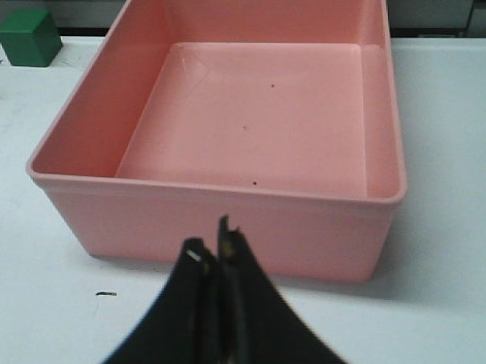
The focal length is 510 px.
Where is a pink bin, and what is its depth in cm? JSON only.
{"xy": [235, 94], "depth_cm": 52.6}
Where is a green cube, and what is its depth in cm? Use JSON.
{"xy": [29, 37], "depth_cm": 58.2}
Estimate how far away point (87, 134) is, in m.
0.411
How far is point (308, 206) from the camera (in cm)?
30.1
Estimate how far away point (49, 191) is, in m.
0.342
